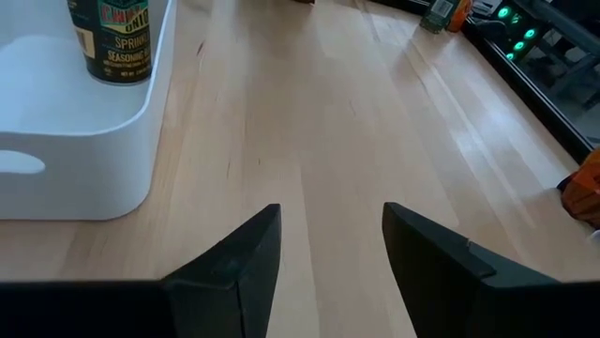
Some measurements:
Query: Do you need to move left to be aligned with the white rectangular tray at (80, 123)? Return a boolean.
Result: true
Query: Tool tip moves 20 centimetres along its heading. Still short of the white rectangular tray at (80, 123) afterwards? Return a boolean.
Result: false
